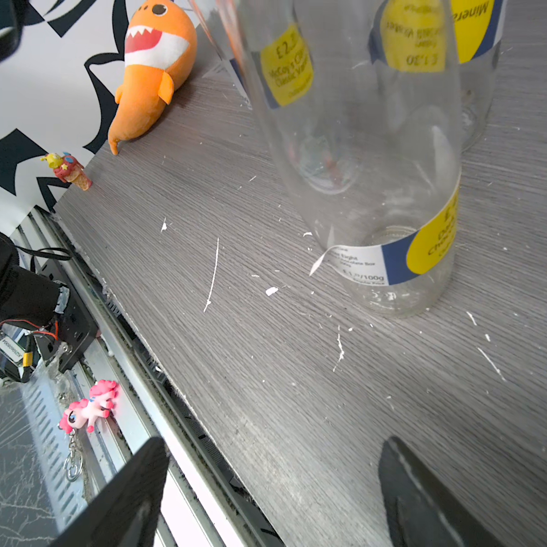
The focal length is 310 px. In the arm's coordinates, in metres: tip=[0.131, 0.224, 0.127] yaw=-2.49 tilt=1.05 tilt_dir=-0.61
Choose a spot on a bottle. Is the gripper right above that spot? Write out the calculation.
Bottle: pixel (474, 33)
Where the gripper would land: (367, 456)
Gap right in the image ≈ 0.100 m
Gap up in the image ≈ 0.174 m
Image right, in the arm's axes = (cos(yaw), sin(yaw)) = (cos(-2.49), sin(-2.49)) = (-0.795, -0.606)
Image up, in the arm's axes = (-sin(yaw), cos(yaw)) = (0.606, -0.795)
Move = gap right · image right + gap up · image up = 0.100 · (-0.795, -0.606) + 0.174 · (0.606, -0.795) = (0.026, -0.199) m
Target = tip + move = (0.131, 0.224) + (0.026, -0.199) = (0.157, 0.025) m
Distance to move = √(0.026² + (-0.199)²) = 0.201 m
Lined up (within 0.02 m)? 0.201 ≥ 0.02, so no
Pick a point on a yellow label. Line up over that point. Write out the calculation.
Yellow label: pixel (432, 242)
Where the gripper would land: (367, 456)
Gap right in the image ≈ 0.058 m
Gap up in the image ≈ 0.076 m
Image right, in the arm's axes = (cos(yaw), sin(yaw)) = (cos(-2.49), sin(-2.49)) = (-0.795, -0.606)
Image up, in the arm's axes = (-sin(yaw), cos(yaw)) = (0.606, -0.795)
Move = gap right · image right + gap up · image up = 0.058 · (-0.795, -0.606) + 0.076 · (0.606, -0.795) = (0.000, -0.096) m
Target = tip + move = (0.131, 0.224) + (0.000, -0.096) = (0.131, 0.128) m
Distance to move = √(0.000² + (-0.096)²) = 0.096 m
Lined up before the move (within 0.02 m)? 0.096 ≥ 0.02, so no
